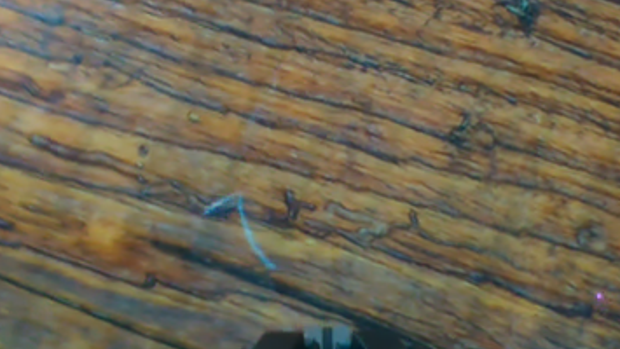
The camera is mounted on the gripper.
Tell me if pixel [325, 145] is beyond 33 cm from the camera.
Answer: yes
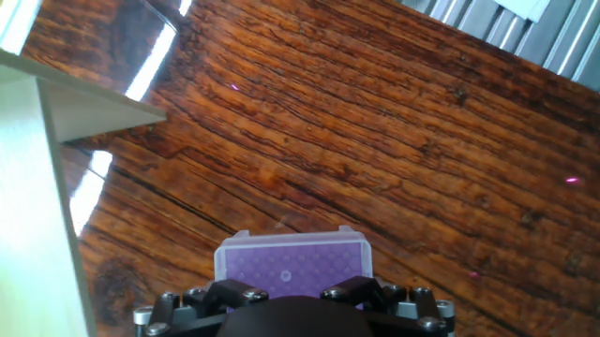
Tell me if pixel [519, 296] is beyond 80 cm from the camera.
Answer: no
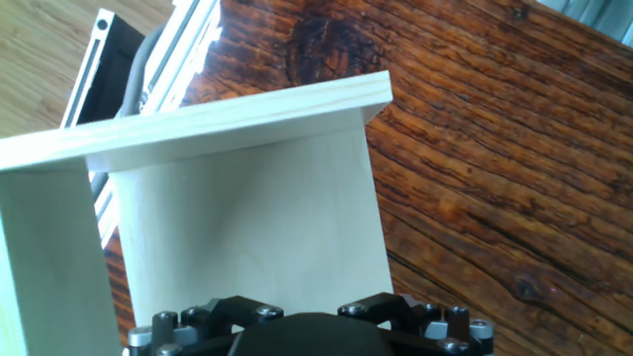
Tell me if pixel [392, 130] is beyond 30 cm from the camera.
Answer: yes
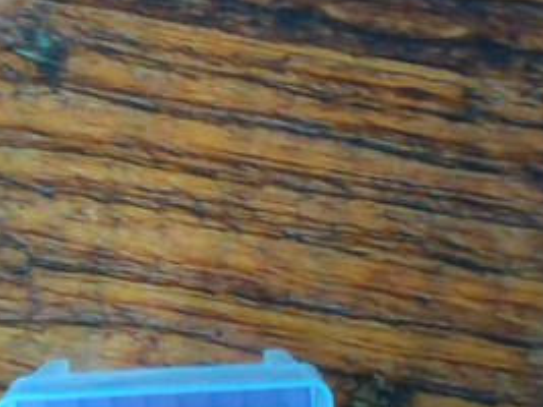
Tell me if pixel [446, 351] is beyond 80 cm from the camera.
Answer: no
